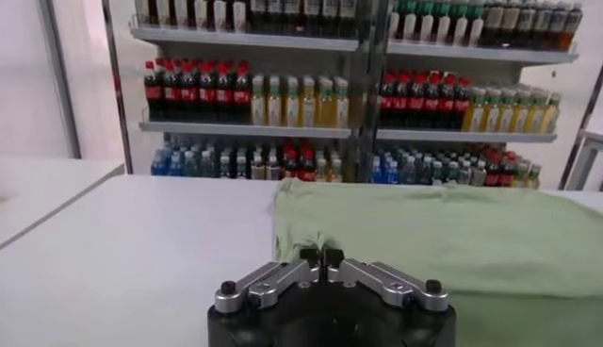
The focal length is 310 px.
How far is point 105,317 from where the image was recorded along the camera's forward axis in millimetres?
261

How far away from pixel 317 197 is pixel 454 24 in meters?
1.233

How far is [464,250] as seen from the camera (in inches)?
14.53

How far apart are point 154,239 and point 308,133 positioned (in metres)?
1.035

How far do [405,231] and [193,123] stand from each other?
1122 millimetres

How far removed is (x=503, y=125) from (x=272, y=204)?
4.589 ft

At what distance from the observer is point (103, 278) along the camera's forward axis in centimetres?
30.5

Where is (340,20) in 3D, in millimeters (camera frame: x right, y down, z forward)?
(161, -654, 1281)

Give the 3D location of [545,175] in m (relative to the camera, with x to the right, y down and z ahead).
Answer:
(1.262, -0.014, 1.588)

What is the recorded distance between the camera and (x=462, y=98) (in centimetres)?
138.6

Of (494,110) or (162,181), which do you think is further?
(494,110)

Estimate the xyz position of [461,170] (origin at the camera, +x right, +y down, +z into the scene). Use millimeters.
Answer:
(752, -39, 1459)

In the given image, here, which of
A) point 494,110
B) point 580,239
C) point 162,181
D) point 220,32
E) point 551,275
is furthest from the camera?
point 494,110

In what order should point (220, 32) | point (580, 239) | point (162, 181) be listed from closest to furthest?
point (580, 239) → point (162, 181) → point (220, 32)

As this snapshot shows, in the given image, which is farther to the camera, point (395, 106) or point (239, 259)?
point (395, 106)

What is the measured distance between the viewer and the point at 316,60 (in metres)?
1.579

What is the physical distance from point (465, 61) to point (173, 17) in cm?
143.8

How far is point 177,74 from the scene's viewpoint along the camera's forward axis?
1.271 m

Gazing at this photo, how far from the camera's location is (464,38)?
134.1cm

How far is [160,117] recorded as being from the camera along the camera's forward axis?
1.317 meters

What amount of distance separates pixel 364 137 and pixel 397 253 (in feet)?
3.215

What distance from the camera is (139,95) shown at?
1328 mm

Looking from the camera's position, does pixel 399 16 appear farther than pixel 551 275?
Yes
